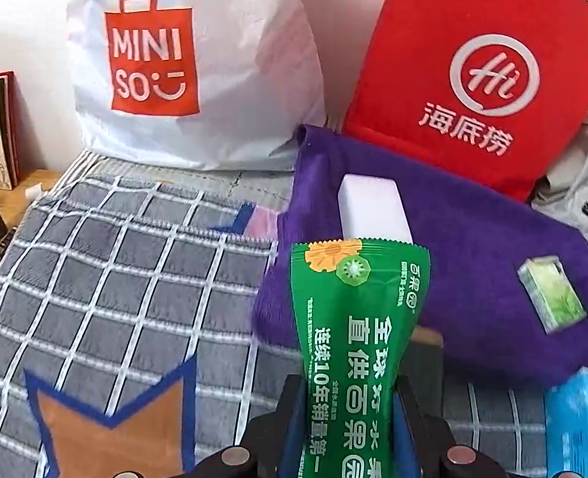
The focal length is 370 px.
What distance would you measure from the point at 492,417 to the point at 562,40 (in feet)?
1.084

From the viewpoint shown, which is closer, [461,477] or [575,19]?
[461,477]

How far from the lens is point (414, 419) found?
8.2 centimetres

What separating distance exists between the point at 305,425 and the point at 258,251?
0.201m

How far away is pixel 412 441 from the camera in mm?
74

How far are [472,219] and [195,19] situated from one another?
1.057 ft

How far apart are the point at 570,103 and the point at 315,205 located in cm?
27.0

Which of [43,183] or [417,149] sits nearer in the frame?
[417,149]

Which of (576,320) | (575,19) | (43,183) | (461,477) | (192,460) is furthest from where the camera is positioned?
(43,183)

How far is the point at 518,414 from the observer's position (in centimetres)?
23.0

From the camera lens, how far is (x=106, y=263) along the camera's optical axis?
264 mm

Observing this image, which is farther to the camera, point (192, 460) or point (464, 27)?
point (464, 27)

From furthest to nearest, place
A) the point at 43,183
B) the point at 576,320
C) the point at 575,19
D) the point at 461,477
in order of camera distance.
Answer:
the point at 43,183 → the point at 576,320 → the point at 575,19 → the point at 461,477

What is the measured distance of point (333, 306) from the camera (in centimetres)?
12.2

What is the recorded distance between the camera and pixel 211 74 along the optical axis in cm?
23.9

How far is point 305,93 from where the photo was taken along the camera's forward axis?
1.009ft

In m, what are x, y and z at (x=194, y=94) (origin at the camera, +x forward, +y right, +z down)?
(0.252, -0.076, -0.108)

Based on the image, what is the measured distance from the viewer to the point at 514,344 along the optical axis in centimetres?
27.1

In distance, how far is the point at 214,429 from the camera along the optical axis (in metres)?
0.199

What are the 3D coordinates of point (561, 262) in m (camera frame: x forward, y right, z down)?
(0.340, 0.304, 0.016)

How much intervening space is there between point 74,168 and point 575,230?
566 millimetres

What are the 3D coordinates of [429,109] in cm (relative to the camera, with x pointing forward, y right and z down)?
(31.8, 12.4, -12.8)
